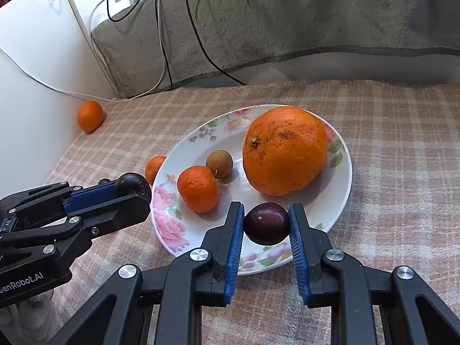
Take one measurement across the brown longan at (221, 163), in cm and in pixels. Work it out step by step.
Physical size ≈ 2.8 cm
Opposite edges: (212, 152), (230, 175)
Size in pixels = √((230 - 212)² + (175 - 152)²) = 29 px
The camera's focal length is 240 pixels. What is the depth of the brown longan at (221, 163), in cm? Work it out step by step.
Distance from the camera = focal length · physical size / size in pixels = 240 · 2.8 / 29 = 23.2 cm
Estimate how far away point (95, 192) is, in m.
0.131
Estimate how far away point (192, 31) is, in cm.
34.5
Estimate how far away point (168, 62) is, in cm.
41.0
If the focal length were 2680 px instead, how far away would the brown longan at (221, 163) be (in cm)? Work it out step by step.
Distance from the camera = focal length · physical size / size in pixels = 2680 · 2.8 / 29 = 258.8 cm
